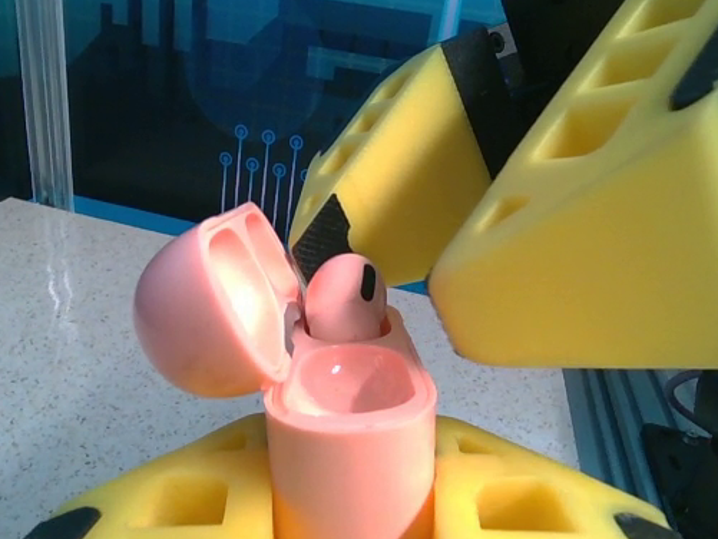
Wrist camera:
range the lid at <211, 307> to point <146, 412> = 39.4 centimetres
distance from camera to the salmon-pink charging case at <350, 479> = 6.1 centimetres
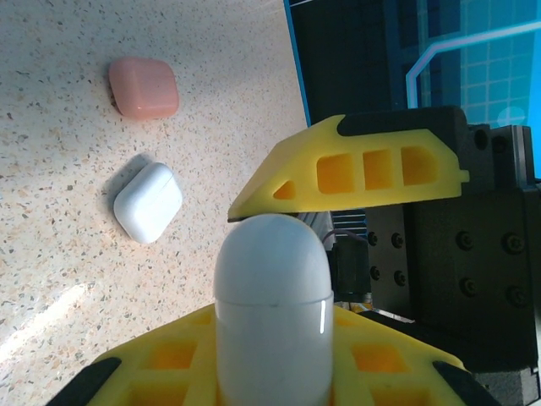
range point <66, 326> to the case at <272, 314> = 19.4 centimetres
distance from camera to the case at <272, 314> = 5.0 centimetres
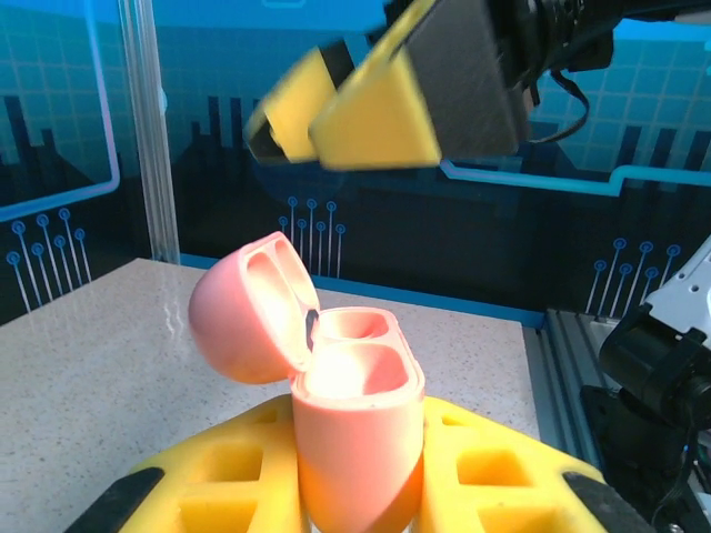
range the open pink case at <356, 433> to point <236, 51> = 77.6 centimetres
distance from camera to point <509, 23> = 14.9 centimetres
